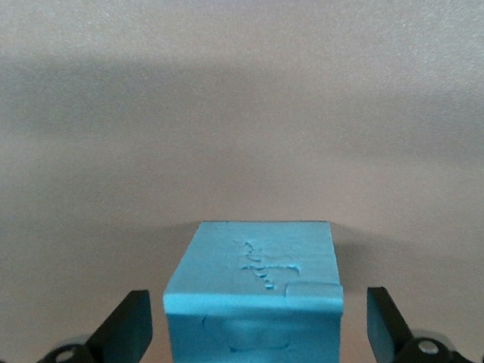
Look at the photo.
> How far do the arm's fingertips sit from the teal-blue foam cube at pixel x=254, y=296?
roughly 0.046 meters
